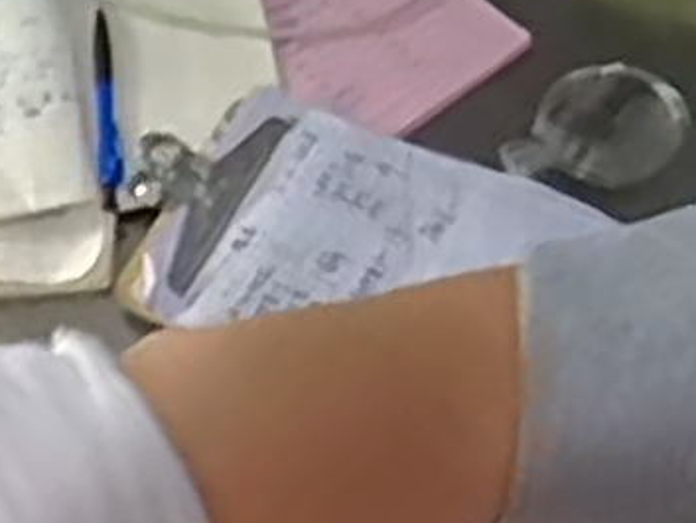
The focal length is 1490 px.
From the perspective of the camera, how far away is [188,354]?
1.032 feet

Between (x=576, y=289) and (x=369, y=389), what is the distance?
0.175ft

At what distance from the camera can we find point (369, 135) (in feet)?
2.56

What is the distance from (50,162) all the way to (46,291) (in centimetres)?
6.8

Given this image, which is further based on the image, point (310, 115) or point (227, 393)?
point (310, 115)

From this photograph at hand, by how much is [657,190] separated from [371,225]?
0.539 ft

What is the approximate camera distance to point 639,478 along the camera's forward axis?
331 millimetres

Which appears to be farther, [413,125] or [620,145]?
[620,145]

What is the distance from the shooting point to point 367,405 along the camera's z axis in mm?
323

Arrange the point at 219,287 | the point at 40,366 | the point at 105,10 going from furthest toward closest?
the point at 105,10
the point at 219,287
the point at 40,366

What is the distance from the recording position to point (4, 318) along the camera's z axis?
0.75 m

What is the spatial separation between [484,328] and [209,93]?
0.50 m

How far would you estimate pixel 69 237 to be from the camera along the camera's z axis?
29.51 inches

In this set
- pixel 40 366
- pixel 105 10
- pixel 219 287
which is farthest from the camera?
pixel 105 10

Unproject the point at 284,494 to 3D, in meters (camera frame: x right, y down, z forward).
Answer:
(-0.013, 0.049, 0.318)

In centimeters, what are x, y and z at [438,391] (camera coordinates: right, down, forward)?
(1.9, 2.8, 32.6)

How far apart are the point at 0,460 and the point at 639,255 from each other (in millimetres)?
157

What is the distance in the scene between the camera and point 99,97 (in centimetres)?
80.4

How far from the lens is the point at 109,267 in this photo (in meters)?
0.75

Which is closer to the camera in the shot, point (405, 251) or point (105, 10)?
point (405, 251)

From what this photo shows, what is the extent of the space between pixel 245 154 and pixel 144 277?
0.09 metres

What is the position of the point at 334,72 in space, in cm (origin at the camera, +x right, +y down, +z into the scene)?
(-0.8, -10.3, 80.9)

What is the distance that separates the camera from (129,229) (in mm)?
779
